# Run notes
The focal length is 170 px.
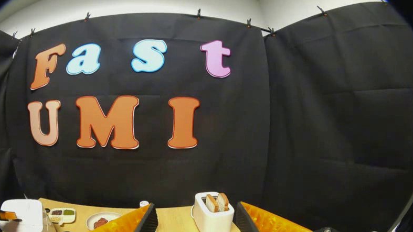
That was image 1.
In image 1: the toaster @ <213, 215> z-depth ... 460 mm.
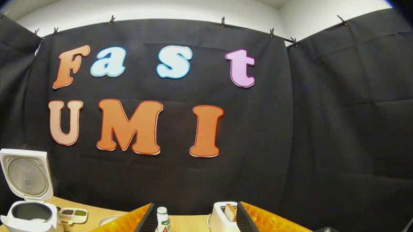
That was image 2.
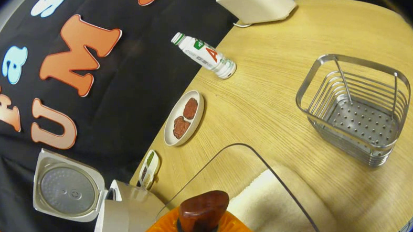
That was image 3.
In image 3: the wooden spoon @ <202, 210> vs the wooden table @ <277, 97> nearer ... The wooden spoon.
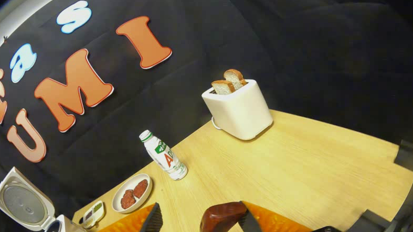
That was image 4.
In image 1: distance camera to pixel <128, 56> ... 763 mm.
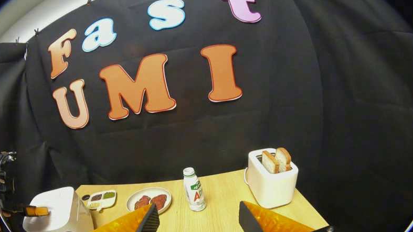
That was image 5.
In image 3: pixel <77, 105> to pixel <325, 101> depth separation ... 398 mm.
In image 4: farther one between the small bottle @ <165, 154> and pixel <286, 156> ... The small bottle @ <165, 154>.
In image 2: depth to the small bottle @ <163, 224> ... 451 mm.
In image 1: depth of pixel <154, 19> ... 806 mm.
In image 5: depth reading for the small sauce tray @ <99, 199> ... 553 mm.
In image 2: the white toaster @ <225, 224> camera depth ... 433 mm.
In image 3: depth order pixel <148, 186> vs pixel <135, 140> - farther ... Pixel <135, 140>.
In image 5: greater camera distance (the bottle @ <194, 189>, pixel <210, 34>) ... Pixel <210, 34>.
